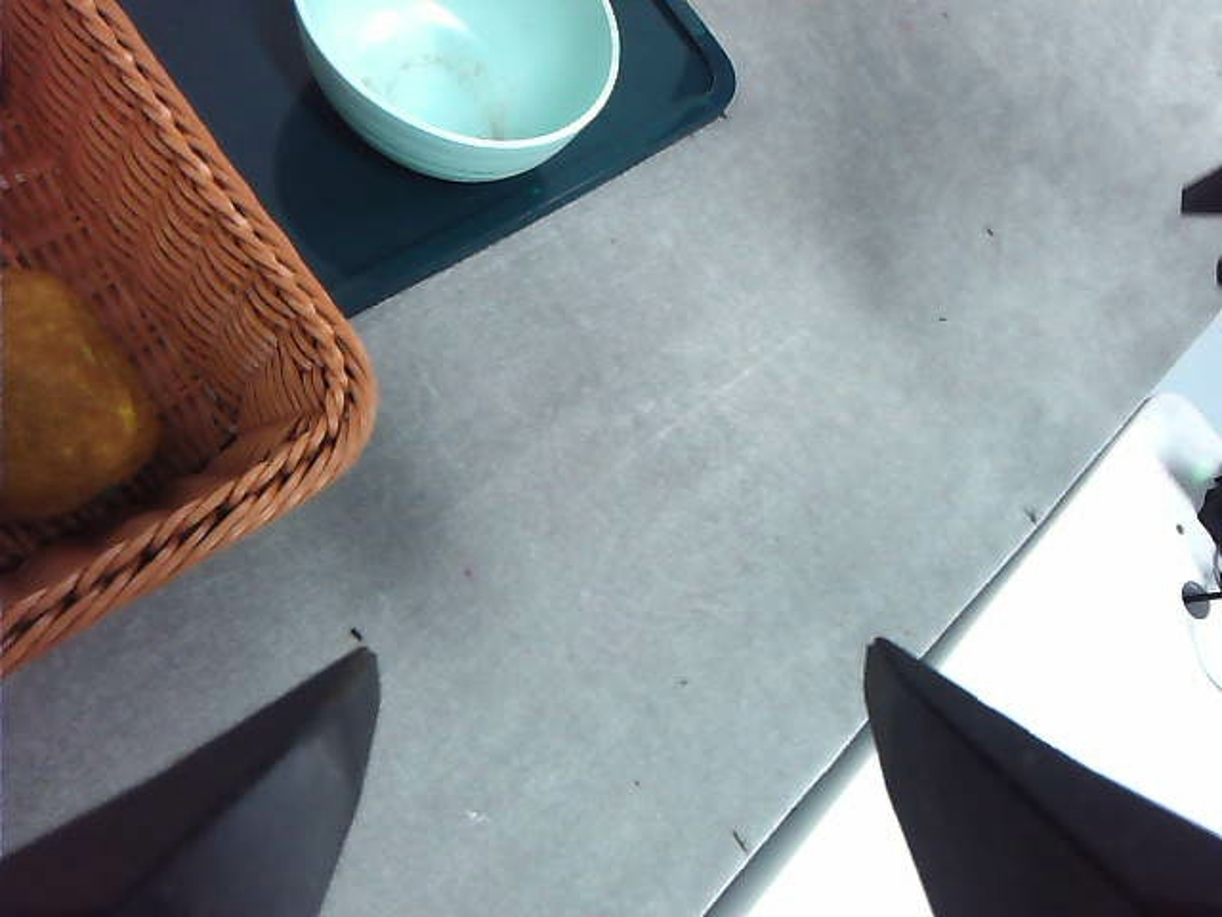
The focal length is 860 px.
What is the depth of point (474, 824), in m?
0.290
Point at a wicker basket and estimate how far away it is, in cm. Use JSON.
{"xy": [231, 344], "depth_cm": 27.6}
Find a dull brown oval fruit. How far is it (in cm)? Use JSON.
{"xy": [58, 409], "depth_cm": 23.1}
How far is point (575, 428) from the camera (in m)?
0.347
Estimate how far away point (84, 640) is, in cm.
26.4
